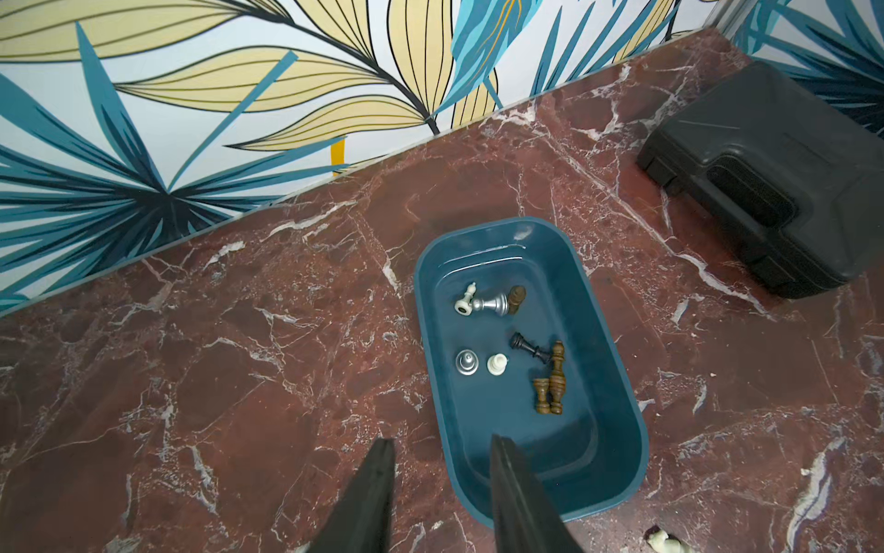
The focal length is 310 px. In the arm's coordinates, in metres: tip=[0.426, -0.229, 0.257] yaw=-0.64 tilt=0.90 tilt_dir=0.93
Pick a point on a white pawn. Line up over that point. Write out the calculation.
White pawn: at (462, 306)
Going straight down, the gripper lands at: (443, 434)
Error right in the picture ≈ 0.022 m
Error up in the picture ≈ 0.119 m
Picture right, in the arm's axes = (cos(yaw), sin(yaw)) = (cos(-0.64), sin(-0.64)) = (0.802, -0.597)
Picture up, in the arm's axes = (-sin(yaw), cos(yaw)) = (0.597, 0.802)
Move = error right · picture right + error up · picture up = 0.022 · (0.802, -0.597) + 0.119 · (0.597, 0.802) = (0.089, 0.082) m
Target = tip + move = (0.426, -0.229) + (0.089, 0.082) = (0.515, -0.147) m
Distance to move = √(0.089² + 0.082²) = 0.121 m
Lined up to begin with (within 0.02 m)? 0.121 ≥ 0.02, so no
